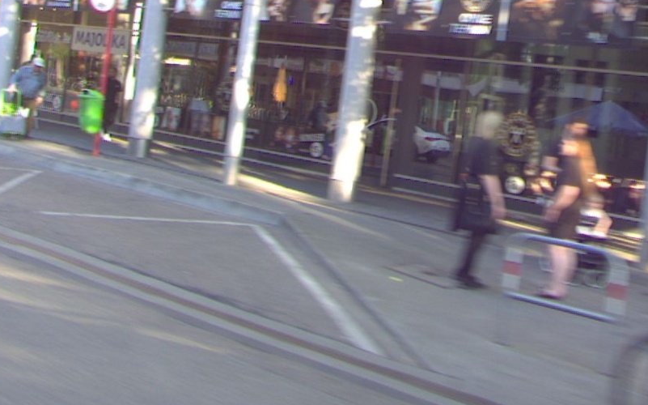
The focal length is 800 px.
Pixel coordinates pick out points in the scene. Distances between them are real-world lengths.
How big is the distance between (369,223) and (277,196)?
2.50 meters

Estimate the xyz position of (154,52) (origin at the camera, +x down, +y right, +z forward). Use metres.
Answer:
(-2.75, -3.12, 15.77)

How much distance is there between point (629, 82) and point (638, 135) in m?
1.24

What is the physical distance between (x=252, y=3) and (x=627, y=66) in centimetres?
758

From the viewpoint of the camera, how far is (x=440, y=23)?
450 inches

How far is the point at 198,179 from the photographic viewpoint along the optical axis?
45.6 ft

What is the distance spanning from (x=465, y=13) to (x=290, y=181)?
17.3ft

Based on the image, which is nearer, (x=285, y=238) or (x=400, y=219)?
(x=285, y=238)

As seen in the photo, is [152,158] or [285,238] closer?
[285,238]

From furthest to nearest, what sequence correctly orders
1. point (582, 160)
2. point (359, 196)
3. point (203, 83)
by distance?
point (203, 83)
point (359, 196)
point (582, 160)

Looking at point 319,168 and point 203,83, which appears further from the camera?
point 203,83

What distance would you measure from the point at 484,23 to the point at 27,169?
7417 millimetres

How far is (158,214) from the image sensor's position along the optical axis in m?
10.5

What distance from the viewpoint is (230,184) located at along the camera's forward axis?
1323 cm

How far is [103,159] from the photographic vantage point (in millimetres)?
14991

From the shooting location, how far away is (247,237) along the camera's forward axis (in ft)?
31.1

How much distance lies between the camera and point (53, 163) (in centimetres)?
1361

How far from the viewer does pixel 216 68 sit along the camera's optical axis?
23.3 metres

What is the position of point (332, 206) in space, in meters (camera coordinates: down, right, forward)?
(0.05, 0.16, 12.23)

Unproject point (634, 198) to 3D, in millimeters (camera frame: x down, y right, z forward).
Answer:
(-32, 5121, 12604)

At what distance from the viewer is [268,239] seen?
9.48 meters

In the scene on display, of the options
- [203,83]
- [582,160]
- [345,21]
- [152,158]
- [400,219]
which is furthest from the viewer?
[203,83]

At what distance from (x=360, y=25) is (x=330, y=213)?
294cm
